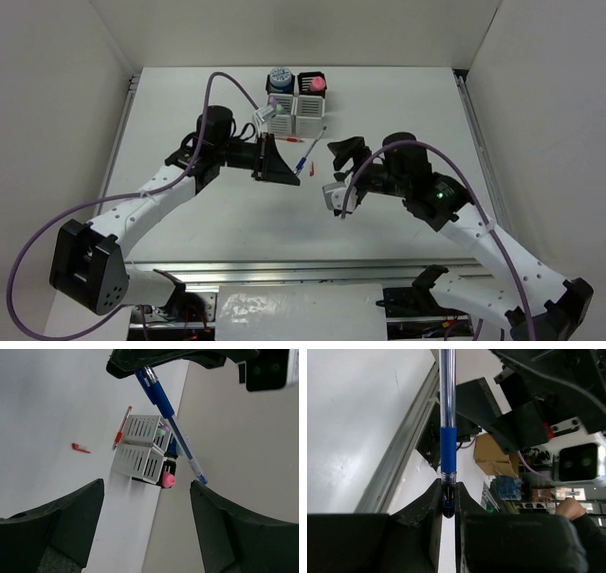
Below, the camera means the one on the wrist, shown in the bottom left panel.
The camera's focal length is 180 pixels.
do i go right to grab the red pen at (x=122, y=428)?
no
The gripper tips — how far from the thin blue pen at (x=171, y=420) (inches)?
2.2
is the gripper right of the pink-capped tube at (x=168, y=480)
no
